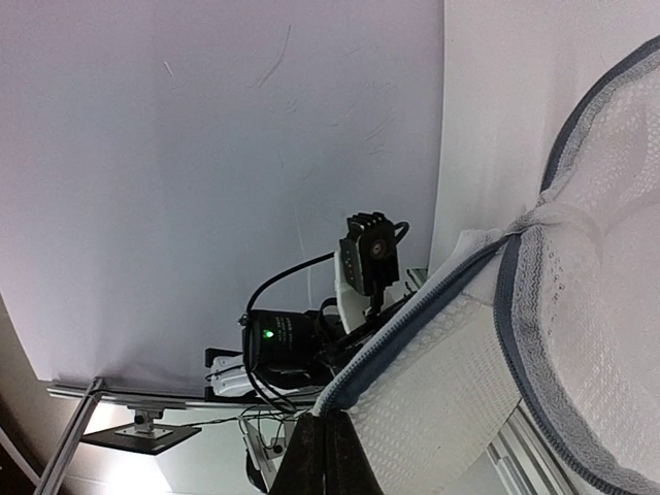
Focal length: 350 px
**dist pixel (388, 93) to pixel (202, 200)?
(A) 17.5 cm (B) 35.6 cm (C) 8.6 cm**
B

**Camera distance of pixel (172, 158)?
(A) 53.8 cm (B) 106.9 cm**
A

**Depth reading at pixel (388, 93)?
(A) 25.8 cm (B) 53.6 cm (C) 37.2 cm**
B

**Where along the depth axis is pixel (202, 200), counting from the camera?
(A) 35.6 cm (B) 57.2 cm**
B

